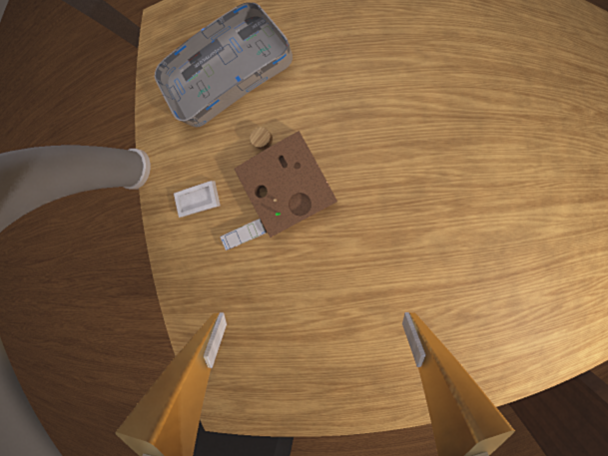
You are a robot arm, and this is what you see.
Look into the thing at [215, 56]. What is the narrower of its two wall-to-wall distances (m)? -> 0.165
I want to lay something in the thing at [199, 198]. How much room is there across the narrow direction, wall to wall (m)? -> 0.034
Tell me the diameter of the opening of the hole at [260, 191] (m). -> 0.024
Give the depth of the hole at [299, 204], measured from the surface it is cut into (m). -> 0.012
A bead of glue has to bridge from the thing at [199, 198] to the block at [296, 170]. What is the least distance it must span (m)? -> 0.055
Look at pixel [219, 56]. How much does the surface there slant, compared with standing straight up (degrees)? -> 90
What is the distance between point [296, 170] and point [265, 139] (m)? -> 0.084
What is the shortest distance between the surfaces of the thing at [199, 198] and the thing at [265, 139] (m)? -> 0.105
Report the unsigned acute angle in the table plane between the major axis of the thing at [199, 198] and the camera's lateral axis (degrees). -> 13
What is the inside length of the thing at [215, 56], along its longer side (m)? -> 0.250
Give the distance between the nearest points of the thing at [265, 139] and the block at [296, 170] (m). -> 0.010
